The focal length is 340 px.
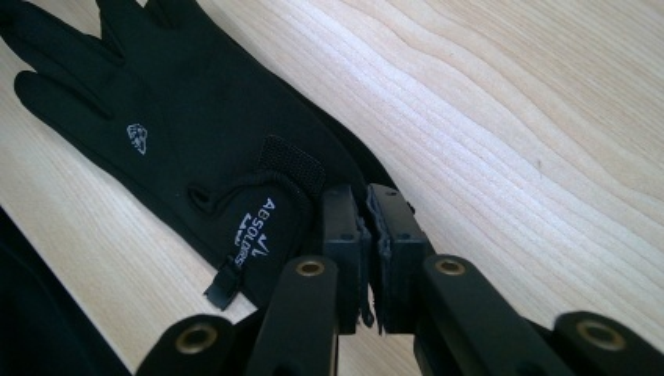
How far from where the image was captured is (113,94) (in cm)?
17.3

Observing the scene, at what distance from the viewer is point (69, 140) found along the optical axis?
180mm

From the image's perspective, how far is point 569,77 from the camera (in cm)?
18.5

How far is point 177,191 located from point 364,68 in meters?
0.120

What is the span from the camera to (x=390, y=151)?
7.18 inches

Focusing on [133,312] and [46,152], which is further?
[46,152]

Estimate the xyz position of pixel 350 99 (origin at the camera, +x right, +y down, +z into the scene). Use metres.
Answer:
(0.010, -0.049, 0.189)

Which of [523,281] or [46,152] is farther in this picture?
[46,152]

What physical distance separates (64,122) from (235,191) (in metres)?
0.104

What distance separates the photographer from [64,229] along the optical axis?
18.4 centimetres

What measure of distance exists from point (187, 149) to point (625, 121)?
228 mm

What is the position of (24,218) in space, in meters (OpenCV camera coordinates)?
(-0.170, 0.017, 0.187)

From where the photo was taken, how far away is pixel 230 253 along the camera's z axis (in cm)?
16.0

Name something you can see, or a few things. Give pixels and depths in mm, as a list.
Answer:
- glove (179, 149): 169 mm

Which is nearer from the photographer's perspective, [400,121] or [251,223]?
[251,223]

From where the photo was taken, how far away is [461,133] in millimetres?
182

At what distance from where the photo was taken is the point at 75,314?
179 mm
